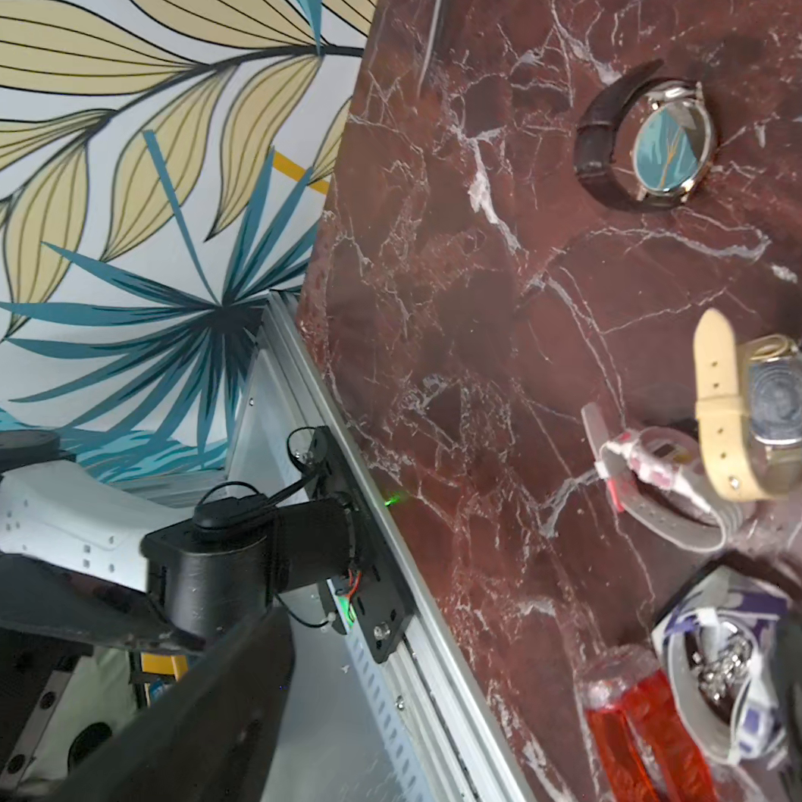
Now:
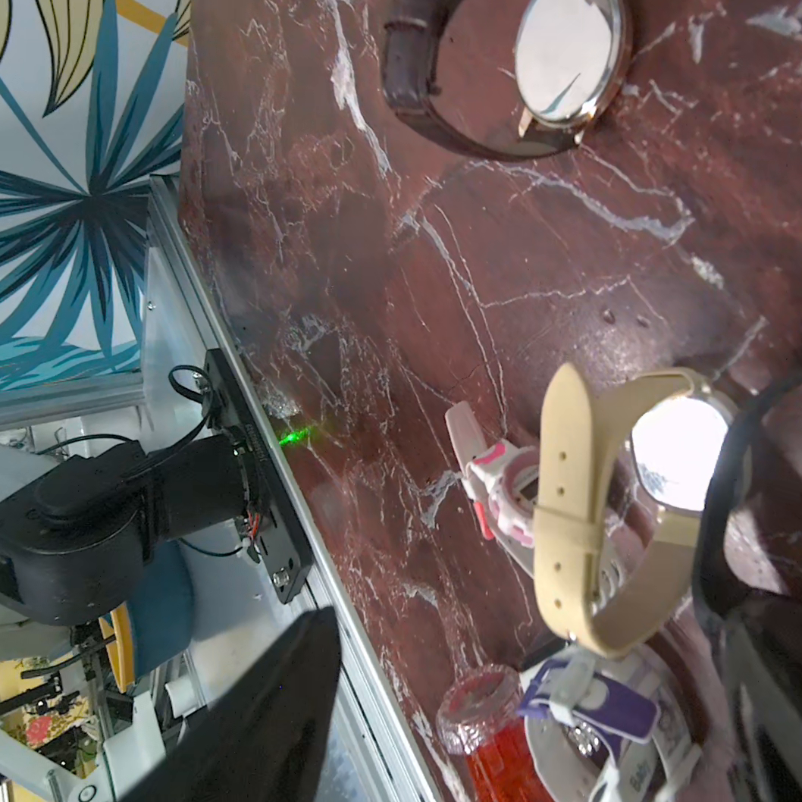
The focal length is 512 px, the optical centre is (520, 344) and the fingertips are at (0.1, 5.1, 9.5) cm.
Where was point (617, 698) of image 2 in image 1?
[752, 599]
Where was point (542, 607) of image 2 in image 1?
[708, 465]
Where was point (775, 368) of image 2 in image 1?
out of view
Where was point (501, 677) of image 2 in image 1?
[626, 652]
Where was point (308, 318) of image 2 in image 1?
[430, 378]
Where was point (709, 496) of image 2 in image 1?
out of view
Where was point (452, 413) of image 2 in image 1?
[586, 411]
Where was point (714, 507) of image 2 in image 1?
out of view
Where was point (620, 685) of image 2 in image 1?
[752, 593]
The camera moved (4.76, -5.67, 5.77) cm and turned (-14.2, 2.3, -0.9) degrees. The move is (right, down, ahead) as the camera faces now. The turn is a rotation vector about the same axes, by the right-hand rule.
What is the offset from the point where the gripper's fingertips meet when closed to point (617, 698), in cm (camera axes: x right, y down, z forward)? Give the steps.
Same point in image 1: (752, 599)
Lens distortion: small
Without the rotation = (752, 599) rotated by (14.2, -2.3, 0.9) degrees = (707, 456)
Parallax in y = 456 - 698 = -242 px
Pixels from centre = 456 - 344 = 112 px
Depth = (focal length * move down - pixels from centre * move ahead) / parallax = (512 * (-5.67) - 112 * 5.77) / (-242) = (-2903.04 - 646.24) / (-242) = -3549.28 / (-242) = 14.7 cm
Right of the camera ≈ 2.8 cm
Down from the camera ≈ 9.5 cm
From the fingertips = (right, down, depth) - fingertips = (2.8, 9.5, 14.7) - (0.1, 5.1, 9.5) = (2.7, 4.4, 5.2) cm
Would the fingertips close on that exact spot? no
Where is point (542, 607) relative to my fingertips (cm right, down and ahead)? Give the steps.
Same point in image 1: (708, 465)
Lens distortion: small
Without the rotation = (708, 465) rotated by (14.2, -2.3, 0.9) degrees = (679, 338)
Parallax in y = 338 - 607 = -269 px
Pixels from centre = 338 - 344 = -6 px
Depth = (focal length * move down - pixels from centre * move ahead) / parallax = (512 * (-5.67) - (-6) * 5.77) / (-269) = (-2903.04 - (-34.62)) / (-269) = -2868.42 / (-269) = 10.7 cm
Right of the camera ≈ 0.5 cm
Down from the camera ≈ 5.1 cm
From the fingertips = (right, down, depth) - fingertips = (0.5, 5.1, 10.7) - (0.1, 5.1, 9.5) = (0.4, 0.0, 1.2) cm
Would the fingertips close on that exact spot? maybe
